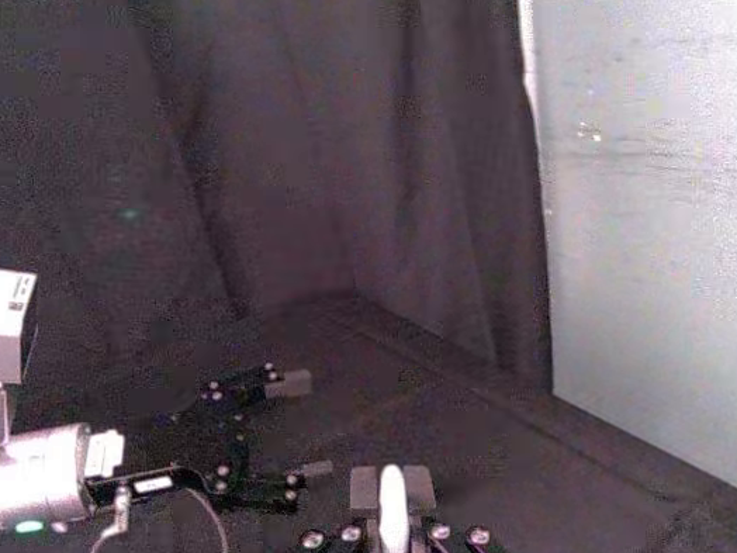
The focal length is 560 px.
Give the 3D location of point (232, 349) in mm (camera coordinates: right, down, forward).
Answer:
(-183, 99, 741)

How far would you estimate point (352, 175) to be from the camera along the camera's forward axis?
83.1 centimetres

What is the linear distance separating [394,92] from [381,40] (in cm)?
7.2

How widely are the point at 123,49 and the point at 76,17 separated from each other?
5.8 cm

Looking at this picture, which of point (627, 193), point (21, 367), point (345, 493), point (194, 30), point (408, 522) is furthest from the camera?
point (627, 193)

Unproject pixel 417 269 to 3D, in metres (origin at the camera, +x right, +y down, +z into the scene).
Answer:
(0.077, -0.011, 0.896)

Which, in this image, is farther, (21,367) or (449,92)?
(449,92)

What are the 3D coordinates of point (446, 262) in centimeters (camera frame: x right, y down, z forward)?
(12.5, -2.3, 89.7)

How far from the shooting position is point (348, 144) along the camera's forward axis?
812 mm

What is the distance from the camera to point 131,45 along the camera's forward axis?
66.2cm

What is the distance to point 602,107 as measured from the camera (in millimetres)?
728

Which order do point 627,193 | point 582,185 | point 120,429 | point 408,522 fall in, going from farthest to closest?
point 582,185
point 627,193
point 120,429
point 408,522

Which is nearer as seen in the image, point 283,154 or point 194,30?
point 194,30

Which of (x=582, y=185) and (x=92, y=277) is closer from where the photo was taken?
(x=92, y=277)

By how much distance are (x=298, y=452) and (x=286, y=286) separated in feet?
1.235

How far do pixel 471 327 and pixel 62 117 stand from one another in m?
0.672

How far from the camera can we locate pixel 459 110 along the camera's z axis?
0.807 m

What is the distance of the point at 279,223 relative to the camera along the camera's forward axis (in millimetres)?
825

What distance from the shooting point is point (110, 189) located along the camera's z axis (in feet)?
2.303

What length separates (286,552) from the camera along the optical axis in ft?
1.355

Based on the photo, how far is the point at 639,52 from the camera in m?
0.664

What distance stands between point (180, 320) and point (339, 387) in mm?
312

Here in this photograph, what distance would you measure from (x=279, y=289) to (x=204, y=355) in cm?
16.9
